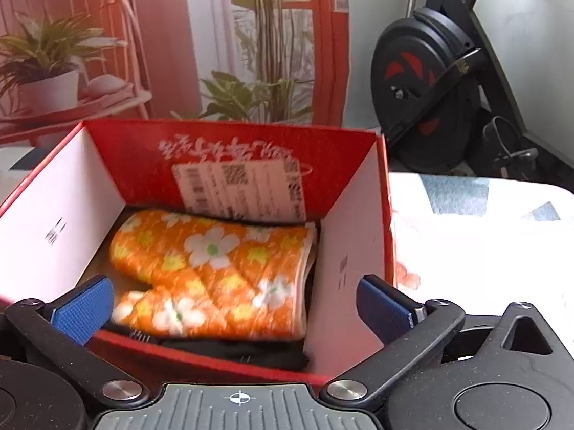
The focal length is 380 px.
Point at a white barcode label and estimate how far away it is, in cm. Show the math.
Position in the image: (266, 189)
Endpoints: (181, 195), (302, 190)
Apparent size = sqrt((302 - 181)**2 + (195 - 190)**2) = 121 px
True size ~ 13.1 cm
Distance from the camera = focal length * true size / apparent size = 380 * 13.1 / 121 = 41.1 cm
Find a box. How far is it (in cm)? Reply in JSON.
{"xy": [325, 176], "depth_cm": 35.5}
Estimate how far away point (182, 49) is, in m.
0.799
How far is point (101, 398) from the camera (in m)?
0.055
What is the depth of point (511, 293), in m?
0.307
